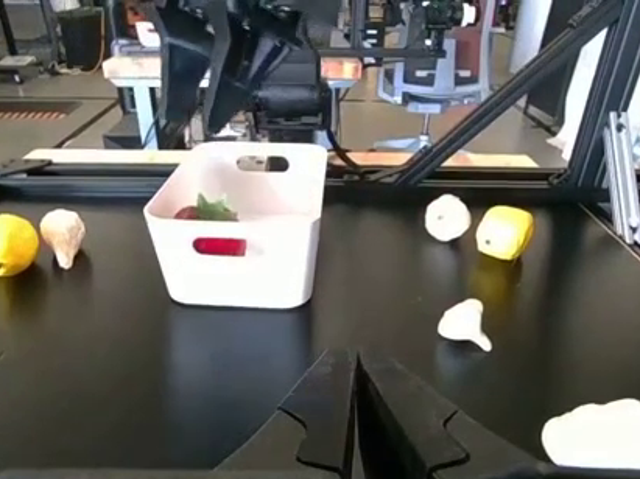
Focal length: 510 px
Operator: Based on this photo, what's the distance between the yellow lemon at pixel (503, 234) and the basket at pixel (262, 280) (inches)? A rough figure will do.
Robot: I get 9 in.
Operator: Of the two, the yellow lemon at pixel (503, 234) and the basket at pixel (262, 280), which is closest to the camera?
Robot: I'd say the basket.
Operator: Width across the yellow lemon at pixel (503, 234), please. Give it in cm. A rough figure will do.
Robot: Close to 5 cm.
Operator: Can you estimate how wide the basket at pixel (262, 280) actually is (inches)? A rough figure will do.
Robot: Around 5 in, I'd say.
